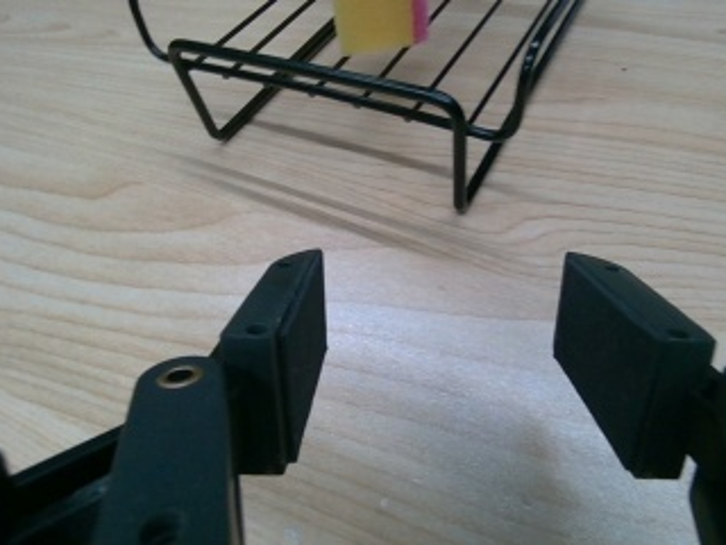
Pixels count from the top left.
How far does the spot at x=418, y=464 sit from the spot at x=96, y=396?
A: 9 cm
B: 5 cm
A: 9 cm
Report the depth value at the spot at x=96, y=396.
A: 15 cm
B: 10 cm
A: 15 cm
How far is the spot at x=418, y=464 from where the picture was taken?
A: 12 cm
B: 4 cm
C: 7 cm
A: 12 cm
